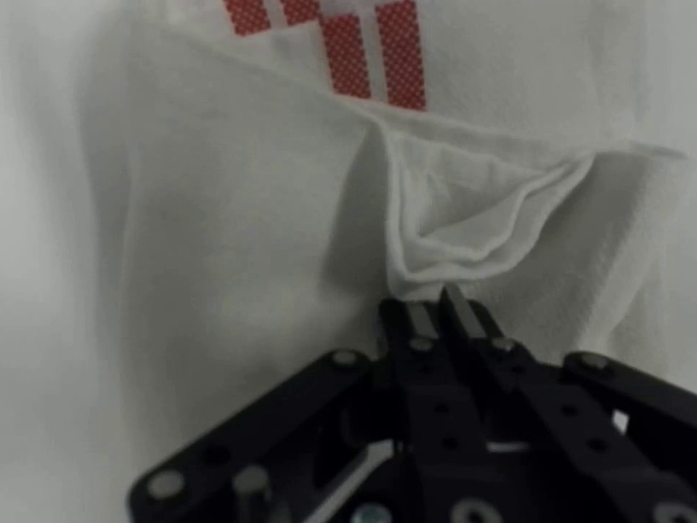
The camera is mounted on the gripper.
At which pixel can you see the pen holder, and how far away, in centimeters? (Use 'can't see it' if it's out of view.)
can't see it
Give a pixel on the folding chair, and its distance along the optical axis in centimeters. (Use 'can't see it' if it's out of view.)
can't see it
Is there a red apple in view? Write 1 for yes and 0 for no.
0
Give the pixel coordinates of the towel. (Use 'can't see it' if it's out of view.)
column 242, row 217
